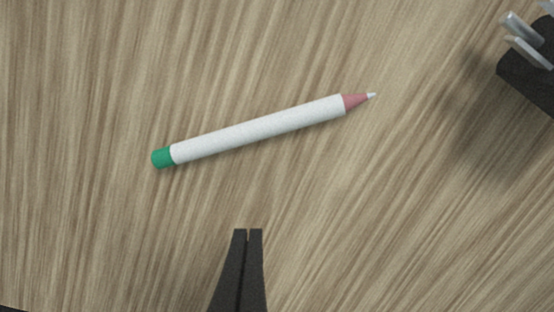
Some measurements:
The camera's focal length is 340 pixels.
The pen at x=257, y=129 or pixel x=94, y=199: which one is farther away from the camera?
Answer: pixel x=94, y=199
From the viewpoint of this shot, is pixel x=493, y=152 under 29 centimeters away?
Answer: yes
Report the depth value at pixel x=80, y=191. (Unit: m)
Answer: 0.154 meters
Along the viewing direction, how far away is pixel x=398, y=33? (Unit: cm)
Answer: 12.5 centimeters
